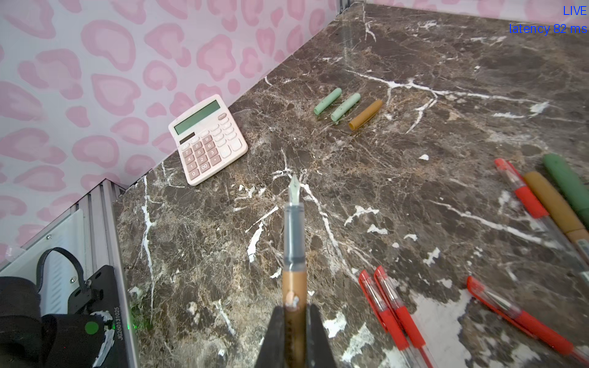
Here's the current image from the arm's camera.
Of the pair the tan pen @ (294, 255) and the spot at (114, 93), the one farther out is the spot at (114, 93).
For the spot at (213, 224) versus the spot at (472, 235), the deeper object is the spot at (213, 224).
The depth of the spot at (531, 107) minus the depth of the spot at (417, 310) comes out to 61 millimeters.
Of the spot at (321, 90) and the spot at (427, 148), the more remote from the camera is the spot at (321, 90).
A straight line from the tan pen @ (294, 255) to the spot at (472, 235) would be 216 millimeters long.
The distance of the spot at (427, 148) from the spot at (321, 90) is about 208 millimeters.
